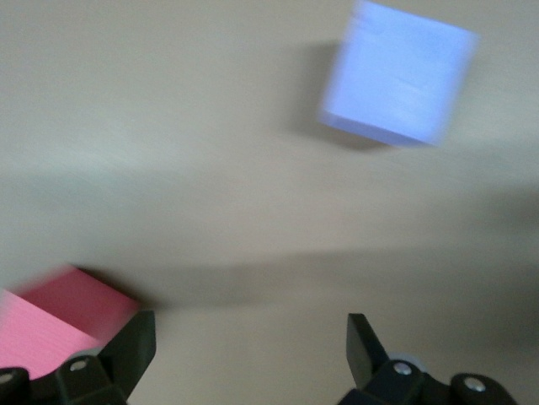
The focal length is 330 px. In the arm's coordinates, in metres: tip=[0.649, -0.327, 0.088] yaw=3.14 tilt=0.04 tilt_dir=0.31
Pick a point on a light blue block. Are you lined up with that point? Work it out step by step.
Light blue block: at (397, 75)
Going straight down, the gripper lands at: (264, 273)
Offset right in the image ≈ 0.080 m
Offset up in the image ≈ 0.130 m
Image right, in the arm's axes = (cos(yaw), sin(yaw)) = (cos(3.14), sin(3.14)) = (-1.000, 0.002)
Image up, in the arm's axes = (-sin(yaw), cos(yaw)) = (-0.002, -1.000)
Move = offset right × image right + offset up × image up = 0.080 × (-1.000, 0.002) + 0.130 × (-0.002, -1.000) = (-0.080, -0.130) m
Goal = tip + move = (0.649, -0.327) + (-0.080, -0.130) = (0.569, -0.457) m
Length of the move = √((-0.080)² + (-0.130)²) = 0.153 m
Lined up (within 0.02 m)? 0.153 ≥ 0.02, so no
